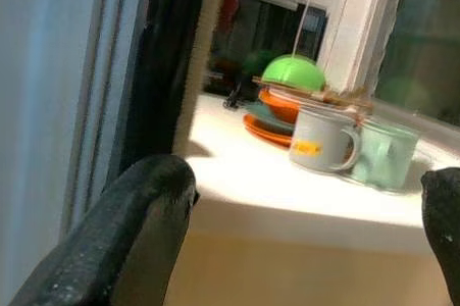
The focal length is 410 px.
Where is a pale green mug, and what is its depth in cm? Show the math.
Position in the image: (384, 159)
Edge pixels: (360, 149), (410, 163)
Apparent size = √((410 - 360)² + (163 - 149)²) = 52 px
True size ≈ 7.0 cm
Depth = focal length · true size / apparent size = 410 · 7.0 / 52 = 55.2 cm
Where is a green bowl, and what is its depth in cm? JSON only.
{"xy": [291, 70], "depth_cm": 84.3}
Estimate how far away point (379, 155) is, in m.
0.522
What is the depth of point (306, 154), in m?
0.535
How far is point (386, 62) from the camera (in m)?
0.981
